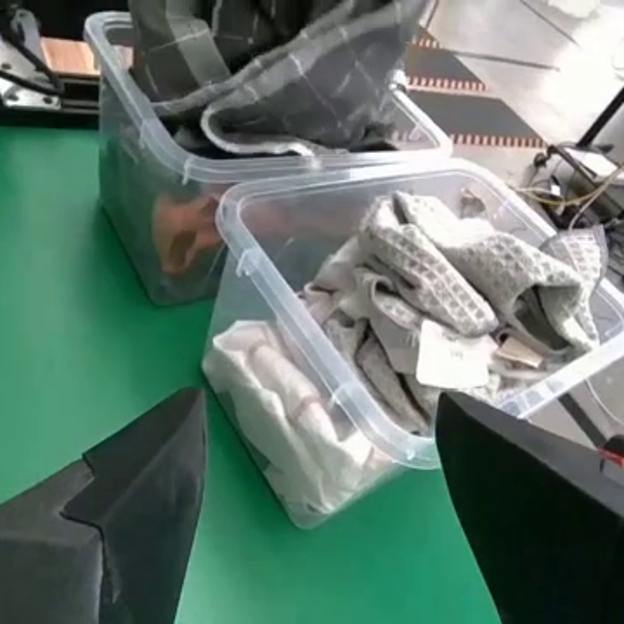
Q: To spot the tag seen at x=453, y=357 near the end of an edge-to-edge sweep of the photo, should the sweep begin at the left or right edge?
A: Left
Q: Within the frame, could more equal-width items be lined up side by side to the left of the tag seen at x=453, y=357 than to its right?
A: Yes
